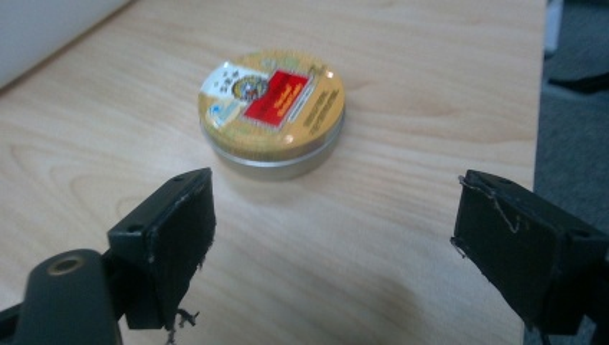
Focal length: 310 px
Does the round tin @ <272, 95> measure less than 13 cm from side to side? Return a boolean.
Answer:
True
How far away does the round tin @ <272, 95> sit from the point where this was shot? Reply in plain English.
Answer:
The distance between the lens and the round tin @ <272, 95> is 148 mm.
